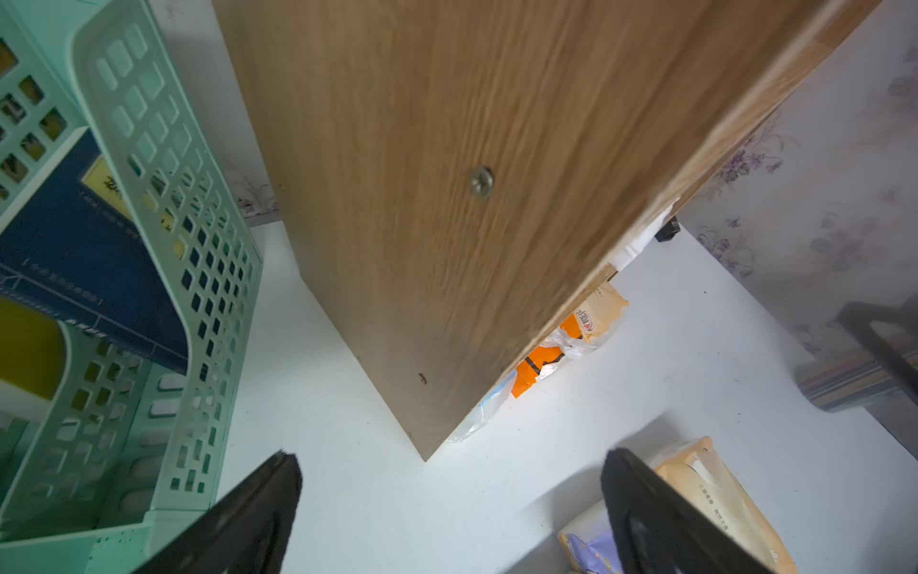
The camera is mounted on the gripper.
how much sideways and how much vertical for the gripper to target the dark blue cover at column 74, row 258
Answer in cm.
26.6 cm to the left, 0.2 cm up
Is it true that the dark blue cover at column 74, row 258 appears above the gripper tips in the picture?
yes
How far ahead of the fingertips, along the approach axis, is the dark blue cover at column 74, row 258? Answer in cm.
14.6 cm
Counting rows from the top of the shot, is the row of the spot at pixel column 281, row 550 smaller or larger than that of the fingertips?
larger
